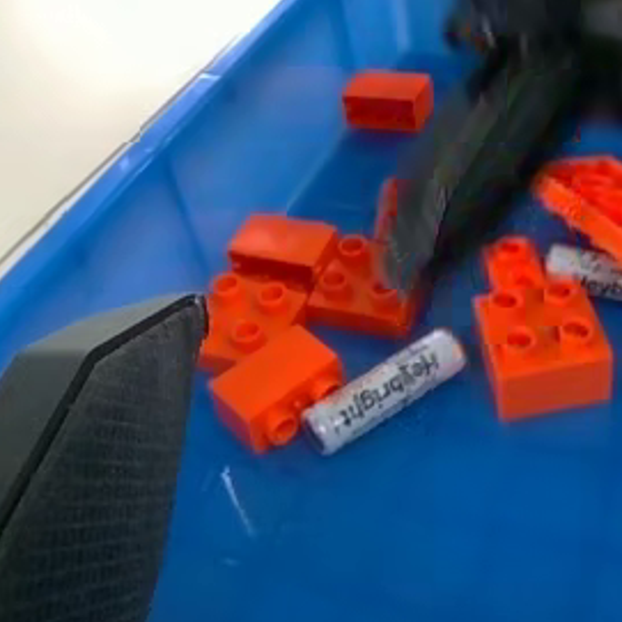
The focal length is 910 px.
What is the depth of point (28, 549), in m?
0.062
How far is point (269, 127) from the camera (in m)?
0.296
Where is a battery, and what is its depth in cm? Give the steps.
Location: (384, 391)
Endpoints: (314, 435), (459, 342)
Size in pixels = √((459 - 314)² + (435 - 342)²) = 172 px
Real size ≈ 4.5 cm
Distance from the camera = focal length · real size / size in pixels = 910 · 4.5 / 172 = 23.8 cm
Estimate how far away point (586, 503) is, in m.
0.218
